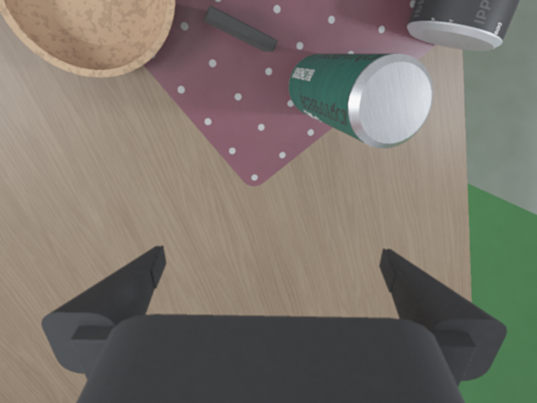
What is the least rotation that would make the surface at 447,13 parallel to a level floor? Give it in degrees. 50
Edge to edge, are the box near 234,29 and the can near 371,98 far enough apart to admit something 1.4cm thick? Yes
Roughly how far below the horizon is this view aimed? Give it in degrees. 64
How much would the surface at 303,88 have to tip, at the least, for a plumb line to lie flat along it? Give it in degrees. 0
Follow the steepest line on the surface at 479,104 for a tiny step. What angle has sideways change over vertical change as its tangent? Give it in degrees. 0
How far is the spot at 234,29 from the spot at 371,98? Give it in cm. 12.1
